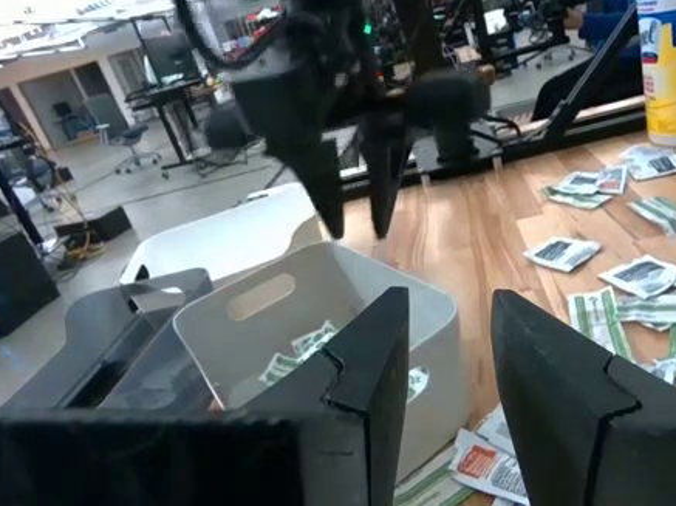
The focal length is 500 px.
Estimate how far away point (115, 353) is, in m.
0.436
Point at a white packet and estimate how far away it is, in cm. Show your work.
Location: (560, 253)
Endpoints: (530, 249), (588, 258)
Apparent span = sqrt((588 - 530)**2 + (258 - 249)**2) = 59 px
True span ~ 5.3 cm
Distance from the camera = focal length * true span / apparent span = 500 * 5.3 / 59 = 44.9 cm
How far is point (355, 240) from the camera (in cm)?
59.4
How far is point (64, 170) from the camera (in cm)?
408.7
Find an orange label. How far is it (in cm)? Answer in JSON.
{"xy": [478, 461], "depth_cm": 26.7}
